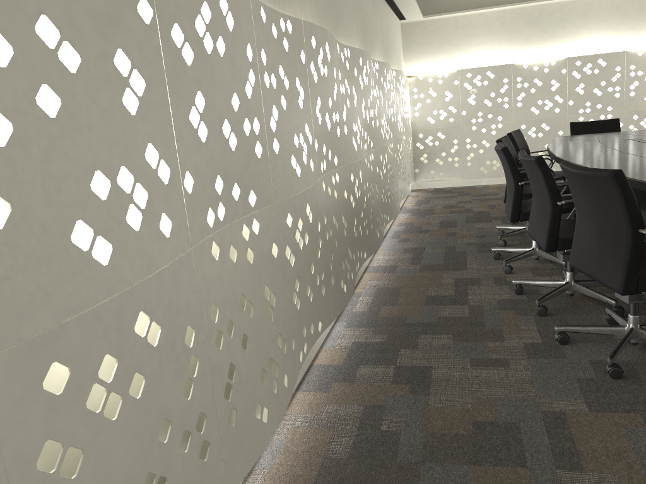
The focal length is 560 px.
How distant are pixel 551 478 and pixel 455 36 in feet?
19.9

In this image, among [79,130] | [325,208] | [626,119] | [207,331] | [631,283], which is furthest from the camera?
[626,119]

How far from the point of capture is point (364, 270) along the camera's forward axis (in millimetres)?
3715

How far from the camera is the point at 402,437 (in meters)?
1.79

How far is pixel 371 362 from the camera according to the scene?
235cm

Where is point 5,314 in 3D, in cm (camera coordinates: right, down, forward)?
(-42, 10, 75)

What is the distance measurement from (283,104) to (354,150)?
3.38ft

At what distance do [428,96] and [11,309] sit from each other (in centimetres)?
651

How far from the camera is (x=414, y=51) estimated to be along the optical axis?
268 inches

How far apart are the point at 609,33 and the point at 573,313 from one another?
16.2 ft

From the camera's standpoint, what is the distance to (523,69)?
645 centimetres

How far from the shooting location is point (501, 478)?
155 cm

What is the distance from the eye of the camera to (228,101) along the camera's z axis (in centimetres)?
150

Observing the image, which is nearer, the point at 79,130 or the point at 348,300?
the point at 79,130

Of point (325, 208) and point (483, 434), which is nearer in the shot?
point (483, 434)

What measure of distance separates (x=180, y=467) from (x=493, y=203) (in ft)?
16.3

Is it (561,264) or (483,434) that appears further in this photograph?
(561,264)

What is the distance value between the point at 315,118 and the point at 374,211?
1503 millimetres

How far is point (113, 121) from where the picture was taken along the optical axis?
3.29 ft

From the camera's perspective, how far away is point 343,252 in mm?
2807

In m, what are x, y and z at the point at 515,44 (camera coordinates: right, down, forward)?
(2.24, -2.31, 6.53)

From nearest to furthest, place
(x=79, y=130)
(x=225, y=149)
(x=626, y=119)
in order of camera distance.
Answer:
1. (x=79, y=130)
2. (x=225, y=149)
3. (x=626, y=119)

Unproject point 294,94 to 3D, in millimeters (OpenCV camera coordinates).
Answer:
(-106, -560, 2120)
